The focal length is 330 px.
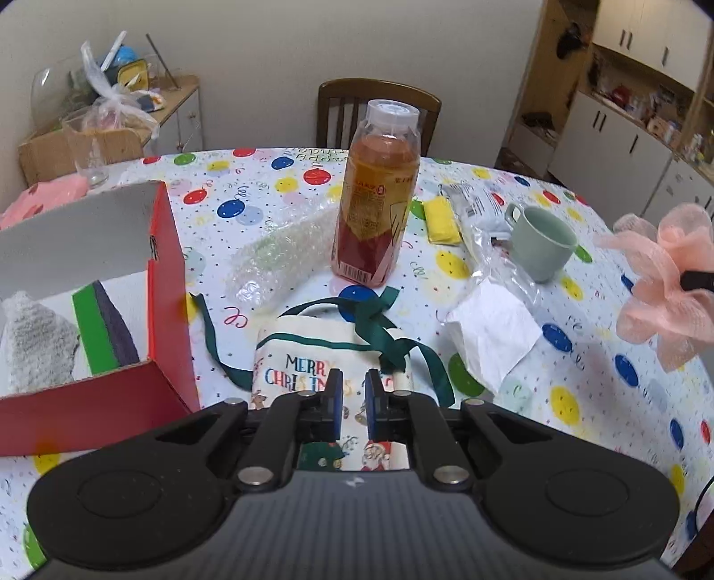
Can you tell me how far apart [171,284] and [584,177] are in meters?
2.770

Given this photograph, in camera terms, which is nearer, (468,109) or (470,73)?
(470,73)

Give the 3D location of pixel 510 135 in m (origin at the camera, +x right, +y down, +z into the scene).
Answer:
(1.545, -1.602, 2.777)

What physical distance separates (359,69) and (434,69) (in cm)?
29.5

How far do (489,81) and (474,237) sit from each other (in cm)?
118.4

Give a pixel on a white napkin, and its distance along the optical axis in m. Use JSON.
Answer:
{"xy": [490, 334], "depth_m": 0.304}

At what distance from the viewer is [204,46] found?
2.701ft

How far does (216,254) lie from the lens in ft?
1.223

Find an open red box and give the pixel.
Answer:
[164, 285]

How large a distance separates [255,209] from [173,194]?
148 millimetres

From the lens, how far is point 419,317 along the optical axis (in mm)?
345

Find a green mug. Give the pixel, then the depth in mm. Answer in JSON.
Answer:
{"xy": [541, 241], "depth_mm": 362}

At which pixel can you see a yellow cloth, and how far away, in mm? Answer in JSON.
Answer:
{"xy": [439, 221], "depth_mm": 444}

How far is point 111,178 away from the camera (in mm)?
473

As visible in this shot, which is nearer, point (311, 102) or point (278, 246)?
point (278, 246)

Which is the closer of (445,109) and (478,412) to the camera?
(478,412)

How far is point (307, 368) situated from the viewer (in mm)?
257

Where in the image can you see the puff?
(660, 290)

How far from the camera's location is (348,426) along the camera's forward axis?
9.57 inches

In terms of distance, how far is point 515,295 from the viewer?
338mm

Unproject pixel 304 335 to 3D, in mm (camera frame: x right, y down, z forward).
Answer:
(-41, 31, 272)

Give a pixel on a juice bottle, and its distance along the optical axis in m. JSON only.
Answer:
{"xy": [379, 200], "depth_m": 0.287}

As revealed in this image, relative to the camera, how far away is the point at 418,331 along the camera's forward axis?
0.332 metres
